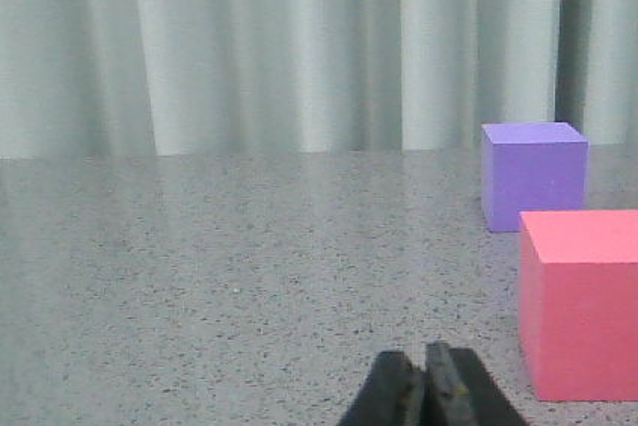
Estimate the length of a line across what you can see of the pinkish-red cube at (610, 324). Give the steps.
Real size ≈ 8.1 cm
Endpoints: (610, 210), (610, 399)
Apparent size = 399 - 210 = 189 px
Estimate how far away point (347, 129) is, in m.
0.700
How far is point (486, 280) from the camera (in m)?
0.409
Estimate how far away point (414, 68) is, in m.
0.673
